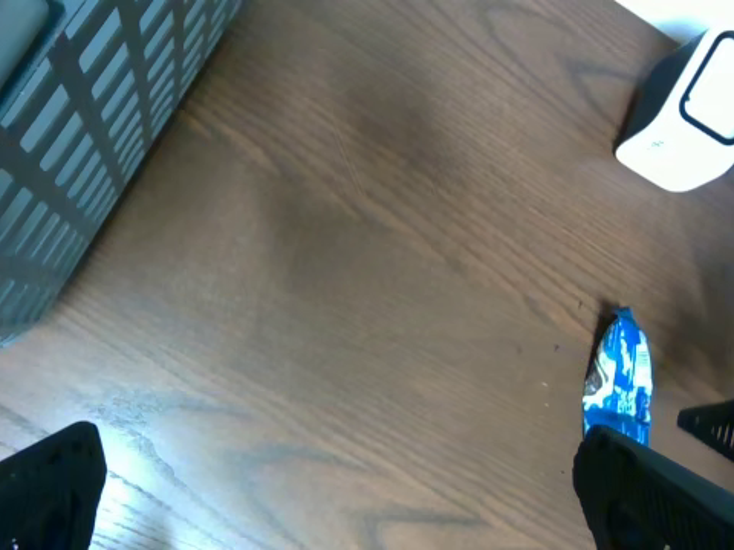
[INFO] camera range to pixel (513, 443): 43.7 centimeters
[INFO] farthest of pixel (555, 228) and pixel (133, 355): pixel (555, 228)
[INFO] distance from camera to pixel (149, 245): 37.6 centimeters
